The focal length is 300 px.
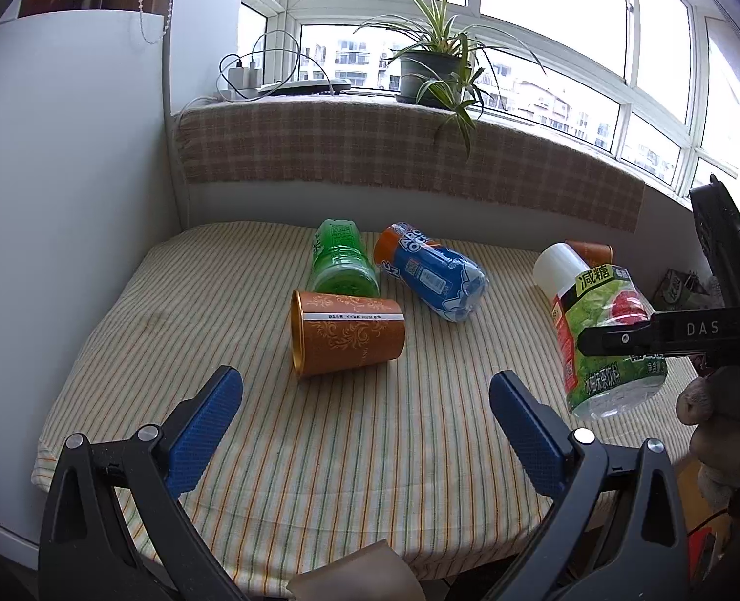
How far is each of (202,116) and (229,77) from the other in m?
0.217

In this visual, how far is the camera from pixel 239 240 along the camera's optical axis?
40.3cm

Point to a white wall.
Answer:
(69, 221)

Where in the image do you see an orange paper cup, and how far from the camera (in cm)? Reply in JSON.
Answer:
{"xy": [345, 332], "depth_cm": 21.7}

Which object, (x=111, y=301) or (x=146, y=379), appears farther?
(x=111, y=301)

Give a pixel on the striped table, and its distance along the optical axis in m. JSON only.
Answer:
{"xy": [313, 466], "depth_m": 0.187}

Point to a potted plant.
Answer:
(433, 75)

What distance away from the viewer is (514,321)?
326 millimetres

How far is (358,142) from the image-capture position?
16.09 inches

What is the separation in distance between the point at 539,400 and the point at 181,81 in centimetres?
69.9

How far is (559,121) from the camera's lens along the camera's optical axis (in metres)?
0.998

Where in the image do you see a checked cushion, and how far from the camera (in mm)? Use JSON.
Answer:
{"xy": [411, 158], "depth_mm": 425}

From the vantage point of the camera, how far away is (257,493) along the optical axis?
0.163 metres

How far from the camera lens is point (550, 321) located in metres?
0.332

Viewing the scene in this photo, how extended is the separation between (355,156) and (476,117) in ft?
0.677

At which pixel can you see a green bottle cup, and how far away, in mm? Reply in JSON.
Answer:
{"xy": [343, 265], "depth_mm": 273}

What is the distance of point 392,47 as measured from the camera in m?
0.871

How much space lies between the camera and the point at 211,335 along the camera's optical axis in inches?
10.37

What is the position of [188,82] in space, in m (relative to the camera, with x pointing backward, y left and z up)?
(-0.369, 0.334, 0.398)

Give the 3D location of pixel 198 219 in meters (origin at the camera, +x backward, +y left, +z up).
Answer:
(-0.483, 0.320, 0.149)

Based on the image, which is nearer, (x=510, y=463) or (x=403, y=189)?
(x=510, y=463)

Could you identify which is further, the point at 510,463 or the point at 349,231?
the point at 349,231

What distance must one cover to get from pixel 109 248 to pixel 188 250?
0.126 metres
